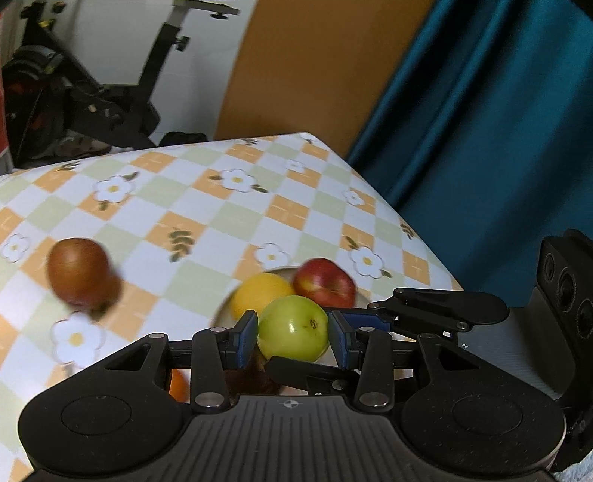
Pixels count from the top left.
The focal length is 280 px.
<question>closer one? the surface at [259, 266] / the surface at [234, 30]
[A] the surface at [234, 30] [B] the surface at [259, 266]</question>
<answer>B</answer>
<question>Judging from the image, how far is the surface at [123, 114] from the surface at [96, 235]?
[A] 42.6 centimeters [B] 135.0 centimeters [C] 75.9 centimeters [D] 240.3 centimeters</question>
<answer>C</answer>
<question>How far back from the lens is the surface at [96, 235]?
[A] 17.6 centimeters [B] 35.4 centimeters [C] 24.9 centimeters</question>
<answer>C</answer>
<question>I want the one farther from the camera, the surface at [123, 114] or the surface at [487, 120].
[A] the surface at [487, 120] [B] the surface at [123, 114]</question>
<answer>B</answer>
